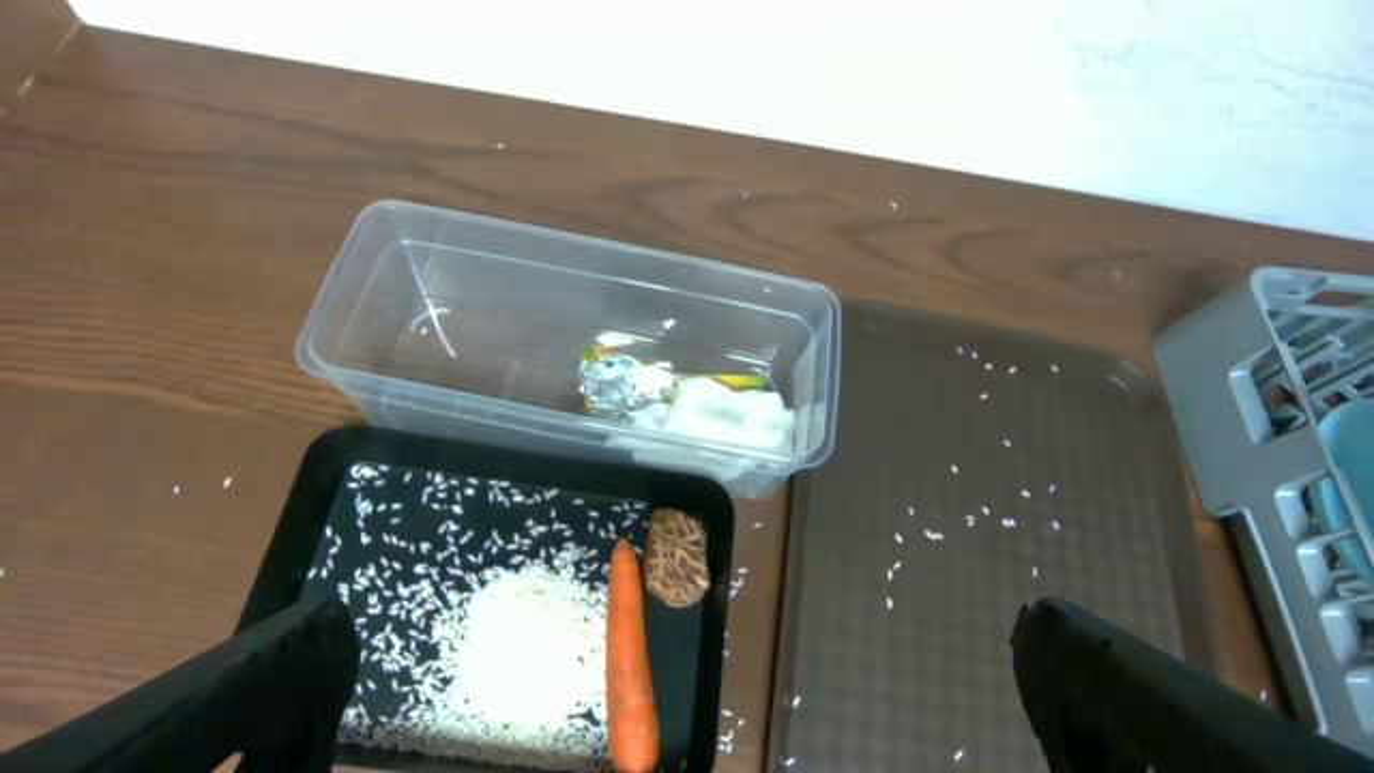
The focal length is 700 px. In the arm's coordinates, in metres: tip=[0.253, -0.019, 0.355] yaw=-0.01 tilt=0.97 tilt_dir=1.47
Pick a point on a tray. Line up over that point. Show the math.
Tray: at (894, 686)
Going straight down, the gripper lands at: (604, 738)
Gap right in the image ≈ 0.182 m
Gap up in the image ≈ 0.034 m
Image right, in the arm's axes = (cos(yaw), sin(yaw)) = (cos(-0.01), sin(-0.01)) = (1.000, -0.010)
Image up, in the arm's axes = (-sin(yaw), cos(yaw)) = (0.010, 1.000)
Move = gap right × image right + gap up × image up = 0.182 × (1.000, -0.010) + 0.034 × (0.010, 1.000) = (0.182, 0.032) m
Goal = tip + move = (0.253, -0.019) + (0.182, 0.032) = (0.435, 0.013) m
Distance to move = √(0.182² + 0.032²) = 0.185 m
Lined up to begin with (within 0.02 m)? 0.185 ≥ 0.02, so no
